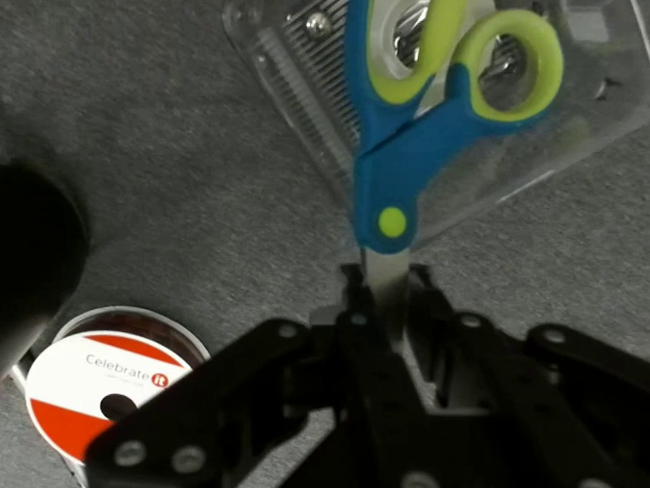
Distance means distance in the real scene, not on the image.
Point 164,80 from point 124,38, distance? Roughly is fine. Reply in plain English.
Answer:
They're about 0.02 m apart.
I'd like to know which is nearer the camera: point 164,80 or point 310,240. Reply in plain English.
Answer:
That's point 164,80.
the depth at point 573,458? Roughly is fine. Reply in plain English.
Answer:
0.08 m or so.
